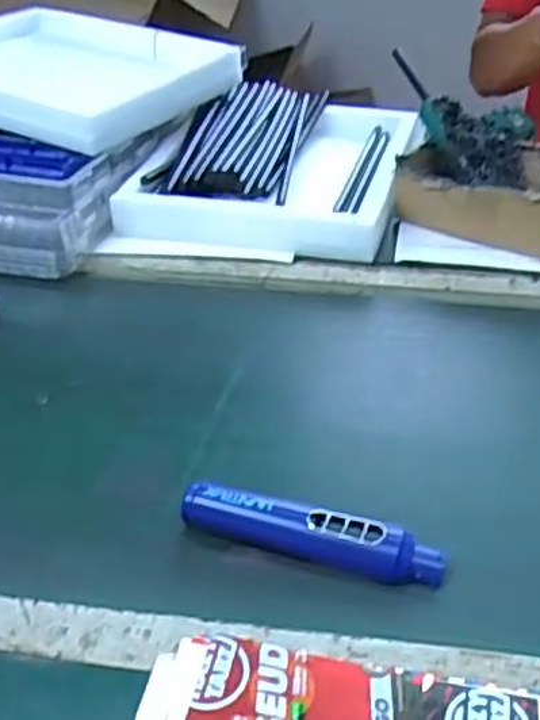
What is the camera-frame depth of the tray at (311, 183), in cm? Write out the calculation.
Opposite edges: (111, 196), (392, 210)
Physical size parallel to the image plane ≈ 34.2 cm
Apparent size = √((392 - 111)² + (210 - 196)²) = 281 px
Focal length ≈ 820 px
Depth = focal length × physical size / apparent size = 820 × 34.2 / 281 = 99.8 cm
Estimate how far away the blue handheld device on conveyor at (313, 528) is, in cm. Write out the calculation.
Opposite edges: (184, 495), (445, 571)
Physical size parallel to the image plane ≈ 17.4 cm
Apparent size = √((445 - 184)² + (571 - 495)²) = 272 px
Depth = focal length × physical size / apparent size = 820 × 17.4 / 272 = 52.5 cm
